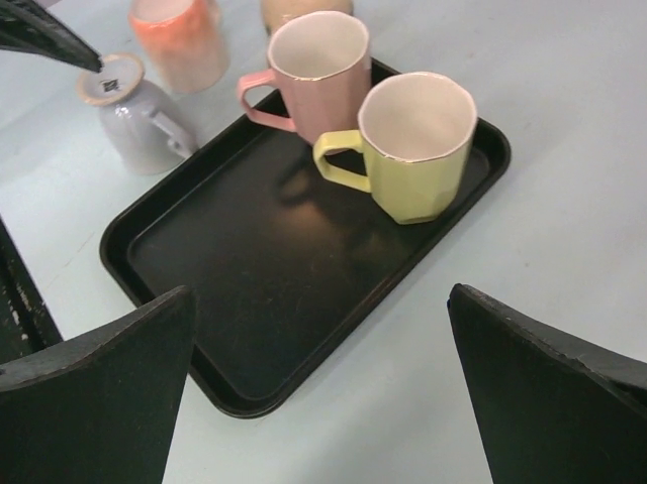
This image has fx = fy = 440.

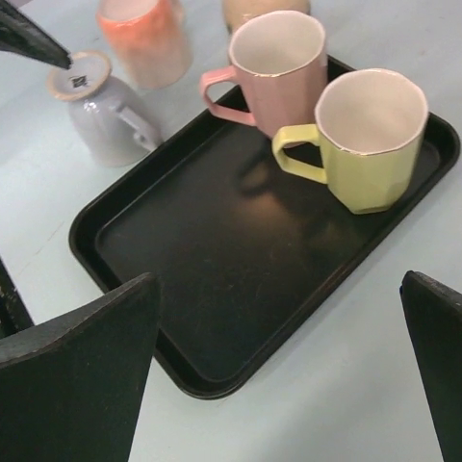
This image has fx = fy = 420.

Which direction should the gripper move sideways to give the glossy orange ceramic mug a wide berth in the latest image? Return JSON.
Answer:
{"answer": "right"}
